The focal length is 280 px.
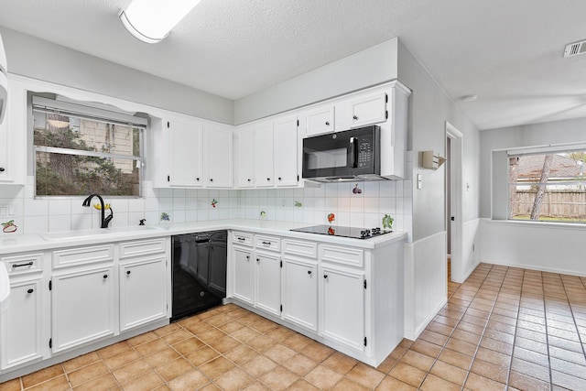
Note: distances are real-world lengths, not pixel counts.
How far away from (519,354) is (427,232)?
45.7 inches

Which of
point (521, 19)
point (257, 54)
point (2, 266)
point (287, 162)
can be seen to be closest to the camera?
point (2, 266)

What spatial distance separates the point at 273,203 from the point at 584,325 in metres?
3.46

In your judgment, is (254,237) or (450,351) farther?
(254,237)

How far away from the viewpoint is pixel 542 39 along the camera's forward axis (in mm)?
2270

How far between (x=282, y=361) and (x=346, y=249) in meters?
0.98

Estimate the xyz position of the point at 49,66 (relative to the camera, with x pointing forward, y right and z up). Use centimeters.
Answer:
(236, -203, 108)

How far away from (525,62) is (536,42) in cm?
38

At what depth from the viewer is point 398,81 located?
2295mm

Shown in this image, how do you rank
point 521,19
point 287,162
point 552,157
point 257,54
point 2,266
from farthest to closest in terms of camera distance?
point 552,157, point 287,162, point 257,54, point 521,19, point 2,266

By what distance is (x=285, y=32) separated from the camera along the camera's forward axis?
87.6 inches

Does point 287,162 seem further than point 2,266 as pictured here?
Yes

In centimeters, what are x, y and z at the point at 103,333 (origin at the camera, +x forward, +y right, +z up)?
(230, -155, -113)

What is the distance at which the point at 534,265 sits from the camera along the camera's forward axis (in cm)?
475

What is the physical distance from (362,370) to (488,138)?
16.3 ft

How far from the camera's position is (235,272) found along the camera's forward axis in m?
3.17

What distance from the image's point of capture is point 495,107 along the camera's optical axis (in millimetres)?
3900

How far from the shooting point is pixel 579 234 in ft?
14.4

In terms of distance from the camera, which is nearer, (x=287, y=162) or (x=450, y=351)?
(x=450, y=351)

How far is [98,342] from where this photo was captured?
90.9 inches

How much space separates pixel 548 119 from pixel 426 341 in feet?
14.1

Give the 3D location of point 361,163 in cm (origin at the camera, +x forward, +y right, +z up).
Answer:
(234, 57, 27)

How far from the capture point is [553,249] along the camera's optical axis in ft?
15.1
